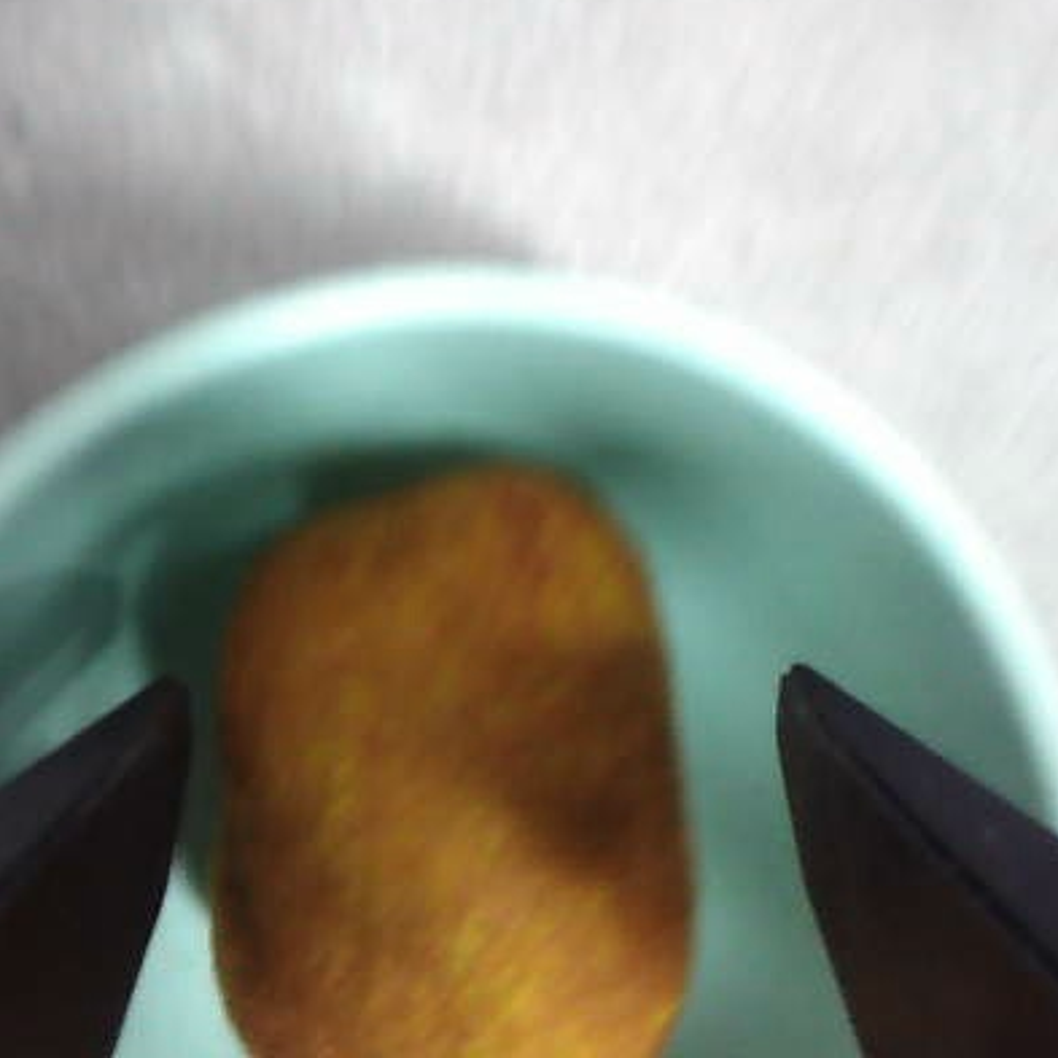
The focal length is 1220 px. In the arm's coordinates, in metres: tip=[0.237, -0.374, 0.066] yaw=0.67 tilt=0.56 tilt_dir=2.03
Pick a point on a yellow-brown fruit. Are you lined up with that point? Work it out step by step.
Yellow-brown fruit: pixel (456, 765)
Spot straight below the gripper: (498, 707)
Offset right in the image ≈ -0.005 m
Offset up in the image ≈ -0.005 m
Image right, in the arm's axes = (cos(yaw), sin(yaw)) = (cos(0.67), sin(0.67)) = (0.784, 0.621)
Image up, in the arm's axes = (-sin(yaw), cos(yaw)) = (-0.621, 0.784)
Move = offset right × image right + offset up × image up = -0.005 × (0.784, 0.621) + (-0.005) × (-0.621, 0.784) = (-0.001, -0.007) m
Target = tip + move = (0.237, -0.374) + (-0.001, -0.007) = (0.236, -0.381) m
Length of the move = √((-0.001)² + (-0.007)²) = 0.007 m
Lined up (within 0.02 m)? 0.007 < 0.02, so yes
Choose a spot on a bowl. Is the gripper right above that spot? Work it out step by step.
Bowl: pixel (873, 547)
Spot straight below the gripper: (498, 707)
Offset right in the image ≈ 0.038 m
Offset up in the image ≈ 0.016 m
Image right, in the arm's axes = (cos(yaw), sin(yaw)) = (cos(0.67), sin(0.67)) = (0.784, 0.621)
Image up, in the arm's axes = (-sin(yaw), cos(yaw)) = (-0.621, 0.784)
Move = offset right × image right + offset up × image up = 0.038 × (0.784, 0.621) + 0.016 × (-0.621, 0.784) = (0.020, 0.036) m
Target = tip + move = (0.237, -0.374) + (0.020, 0.036) = (0.257, -0.338) m
Length of the move = √(0.020² + 0.036²) = 0.041 m
Lined up (within 0.02 m)? 0.041 ≥ 0.02, so no
